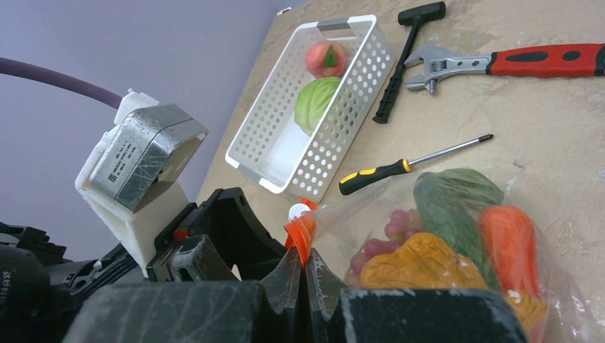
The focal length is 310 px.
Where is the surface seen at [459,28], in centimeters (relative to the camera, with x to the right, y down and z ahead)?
(21.8, -21.1, 44.0)

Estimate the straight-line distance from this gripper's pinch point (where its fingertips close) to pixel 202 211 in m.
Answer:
0.07

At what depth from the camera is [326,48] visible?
522 millimetres

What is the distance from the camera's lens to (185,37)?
0.76 m

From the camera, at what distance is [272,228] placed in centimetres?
54.4

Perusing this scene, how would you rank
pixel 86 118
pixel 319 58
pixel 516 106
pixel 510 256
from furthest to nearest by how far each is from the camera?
pixel 86 118 > pixel 319 58 > pixel 516 106 > pixel 510 256

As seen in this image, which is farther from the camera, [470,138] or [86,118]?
[86,118]

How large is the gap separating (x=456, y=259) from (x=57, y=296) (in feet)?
0.80

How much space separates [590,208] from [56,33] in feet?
2.84

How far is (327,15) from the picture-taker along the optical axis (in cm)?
70.8

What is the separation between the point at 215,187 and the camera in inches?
29.44

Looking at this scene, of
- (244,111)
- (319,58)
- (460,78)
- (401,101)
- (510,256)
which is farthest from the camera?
(244,111)

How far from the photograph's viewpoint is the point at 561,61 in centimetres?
31.8

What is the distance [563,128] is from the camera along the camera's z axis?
306mm

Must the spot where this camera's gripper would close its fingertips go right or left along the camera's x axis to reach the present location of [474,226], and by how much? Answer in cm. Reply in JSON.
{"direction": "right", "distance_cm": 13.6}

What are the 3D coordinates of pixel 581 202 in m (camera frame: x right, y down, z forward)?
(0.245, 0.024, 0.275)

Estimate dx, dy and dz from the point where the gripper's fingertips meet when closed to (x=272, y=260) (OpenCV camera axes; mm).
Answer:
(-21, 19, 54)

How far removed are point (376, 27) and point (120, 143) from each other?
407 mm

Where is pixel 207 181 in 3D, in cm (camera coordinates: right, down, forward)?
(-25.4, 1.5, 78.7)

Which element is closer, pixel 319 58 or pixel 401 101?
pixel 401 101

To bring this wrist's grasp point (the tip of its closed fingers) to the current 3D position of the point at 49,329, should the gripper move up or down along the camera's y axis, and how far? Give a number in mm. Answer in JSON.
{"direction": "down", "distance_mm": 43}

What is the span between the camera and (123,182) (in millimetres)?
129

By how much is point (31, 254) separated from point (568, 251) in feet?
1.28

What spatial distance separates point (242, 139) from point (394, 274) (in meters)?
0.45

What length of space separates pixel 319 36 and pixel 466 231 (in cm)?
45.9

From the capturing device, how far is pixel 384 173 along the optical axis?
406 millimetres

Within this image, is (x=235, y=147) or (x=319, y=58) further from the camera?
(x=235, y=147)
